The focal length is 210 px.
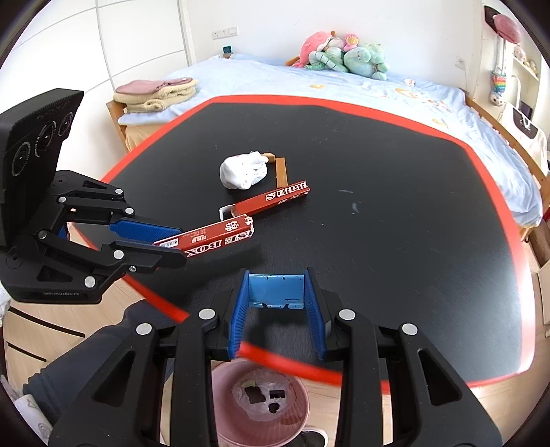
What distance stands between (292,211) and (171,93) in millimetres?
795

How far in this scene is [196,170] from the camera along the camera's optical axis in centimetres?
27.3

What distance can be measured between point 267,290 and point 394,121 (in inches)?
17.52

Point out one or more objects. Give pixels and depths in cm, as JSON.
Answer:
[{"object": "blue sheet", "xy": [361, 85], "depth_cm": 79.2}, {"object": "black table", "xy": [394, 241], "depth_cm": 17.9}, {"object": "pink bin", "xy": [264, 402], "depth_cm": 40.1}]

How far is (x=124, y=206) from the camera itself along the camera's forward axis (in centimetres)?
13.2

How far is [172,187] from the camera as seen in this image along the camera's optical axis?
254mm

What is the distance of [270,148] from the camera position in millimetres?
295

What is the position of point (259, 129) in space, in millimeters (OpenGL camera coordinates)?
(-27, 161, -340)

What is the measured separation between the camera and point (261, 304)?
115 mm

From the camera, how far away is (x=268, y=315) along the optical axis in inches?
5.75

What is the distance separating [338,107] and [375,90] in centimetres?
58.3

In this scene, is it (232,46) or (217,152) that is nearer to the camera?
(217,152)

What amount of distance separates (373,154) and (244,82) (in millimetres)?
852

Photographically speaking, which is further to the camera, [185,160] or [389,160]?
[185,160]

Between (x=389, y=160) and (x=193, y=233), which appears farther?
(x=389, y=160)

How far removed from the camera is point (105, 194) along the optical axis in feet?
0.426

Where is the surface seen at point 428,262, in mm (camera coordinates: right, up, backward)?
(146, -37, -160)

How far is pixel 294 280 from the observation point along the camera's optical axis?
0.374ft
